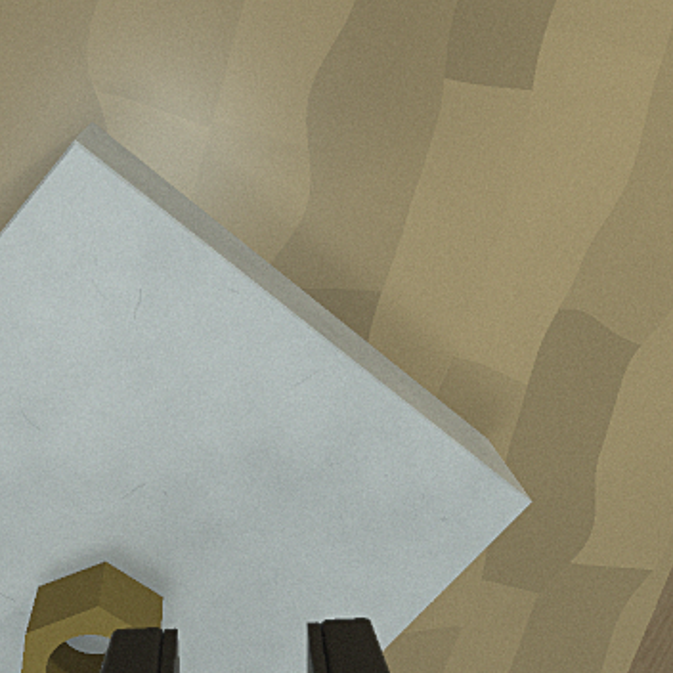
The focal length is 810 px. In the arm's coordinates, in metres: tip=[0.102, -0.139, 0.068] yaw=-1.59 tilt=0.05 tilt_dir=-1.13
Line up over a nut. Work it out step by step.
Nut: pixel (73, 614)
Spot straight below the gripper: (218, 357)
Error right in the picture ≈ -0.043 m
Error up in the picture ≈ -0.068 m
Picture right, in the arm's axes = (cos(yaw), sin(yaw)) = (cos(-1.59), sin(-1.59)) = (-0.019, -1.000)
Picture up, in the arm's axes = (-sin(yaw), cos(yaw)) = (1.000, -0.019)
Move = error right × picture right + error up × picture up = -0.043 × (-0.019, -1.000) + (-0.068) × (1.000, -0.019) = (-0.067, 0.044) m
New position = tip + move = (0.102, -0.139) + (-0.067, 0.044) = (0.035, -0.095) m
Distance to move = √((-0.067)² + 0.044²) = 0.080 m
Lined up before moving (within 0.02 m)? 0.080 ≥ 0.02, so no
